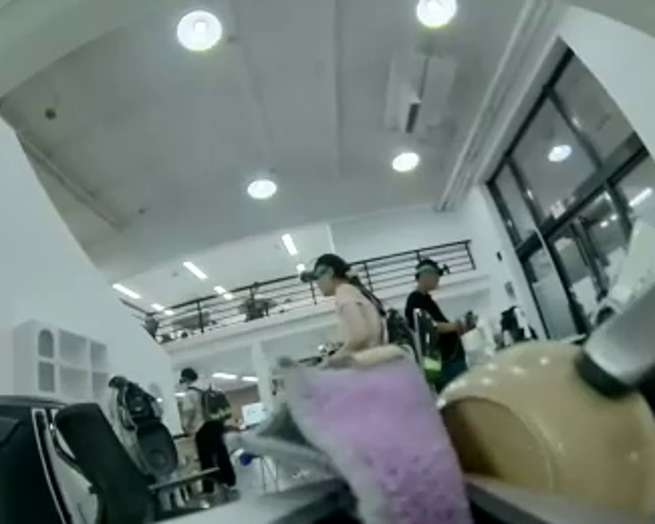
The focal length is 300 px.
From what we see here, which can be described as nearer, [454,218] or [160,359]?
[160,359]

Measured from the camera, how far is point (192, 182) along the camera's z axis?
6.590 m

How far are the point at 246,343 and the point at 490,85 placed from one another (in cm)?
626.1

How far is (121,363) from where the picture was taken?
126.12 inches

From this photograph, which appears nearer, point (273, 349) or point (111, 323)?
point (111, 323)

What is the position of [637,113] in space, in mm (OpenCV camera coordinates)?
(3132, -1831, 2165)

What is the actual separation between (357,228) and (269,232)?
1.996 meters

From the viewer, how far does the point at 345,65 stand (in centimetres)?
499.1

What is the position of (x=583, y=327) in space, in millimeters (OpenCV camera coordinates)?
(4124, 917, 3776)

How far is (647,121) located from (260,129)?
5969 millimetres

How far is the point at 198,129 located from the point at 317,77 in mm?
2325

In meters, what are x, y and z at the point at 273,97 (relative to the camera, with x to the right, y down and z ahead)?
(-1.030, -2.929, 5.411)

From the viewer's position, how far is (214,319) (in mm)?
6789

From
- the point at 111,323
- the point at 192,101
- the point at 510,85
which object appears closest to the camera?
the point at 111,323

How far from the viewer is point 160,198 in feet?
22.059

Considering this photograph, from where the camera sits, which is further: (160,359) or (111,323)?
(160,359)

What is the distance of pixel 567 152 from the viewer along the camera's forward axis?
3.762 metres

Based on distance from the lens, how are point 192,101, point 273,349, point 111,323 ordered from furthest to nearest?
1. point 273,349
2. point 192,101
3. point 111,323

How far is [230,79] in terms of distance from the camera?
4.973 m

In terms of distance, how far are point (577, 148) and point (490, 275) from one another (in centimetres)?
321.1

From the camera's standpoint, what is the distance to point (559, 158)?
3965mm

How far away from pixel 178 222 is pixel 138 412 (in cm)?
556.8

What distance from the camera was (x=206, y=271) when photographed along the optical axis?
298.56 inches
